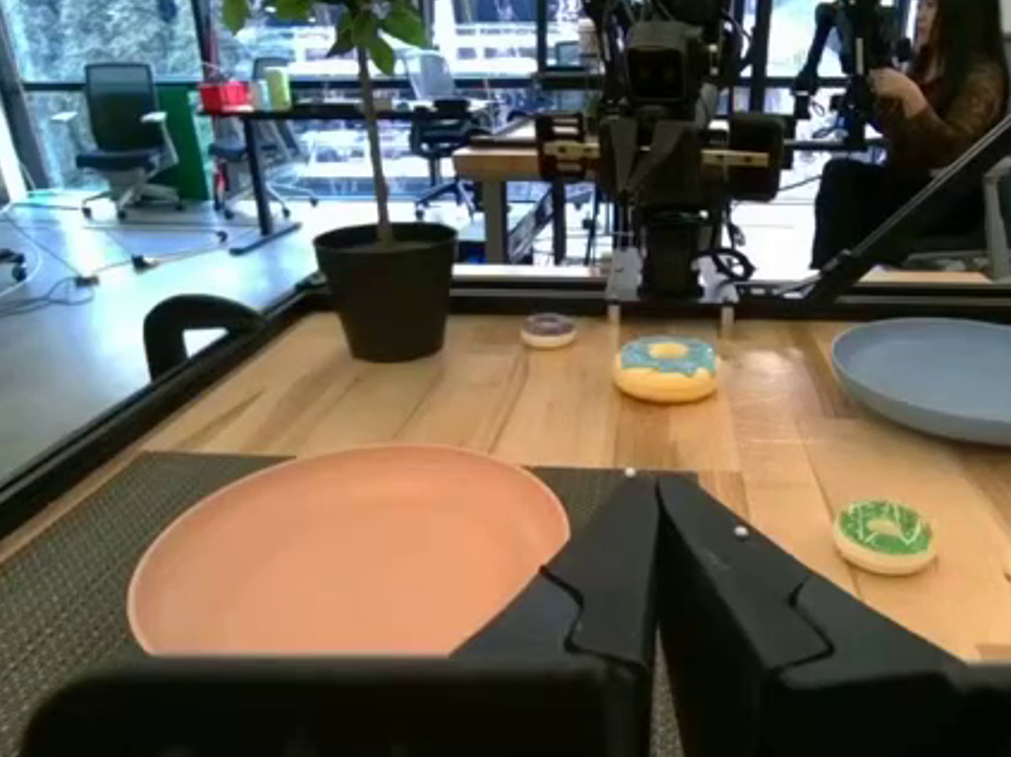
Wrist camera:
The span of the mint-iced donut at (x=665, y=364) from edge to edge is 73 mm.
From where the picture was taken, the pink plate at (x=357, y=552) is about 388 mm away.
